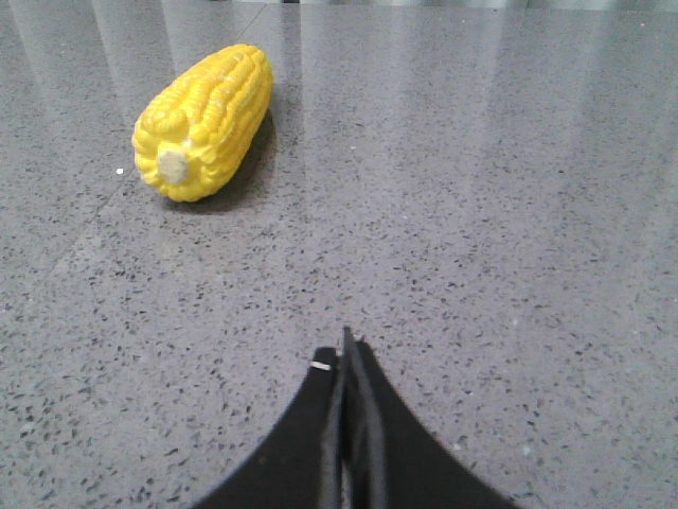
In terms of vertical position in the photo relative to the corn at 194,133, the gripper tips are further down.
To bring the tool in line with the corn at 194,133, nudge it left.
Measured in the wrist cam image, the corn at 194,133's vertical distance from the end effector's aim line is 35 mm up.
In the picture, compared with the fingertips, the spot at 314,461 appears lower.
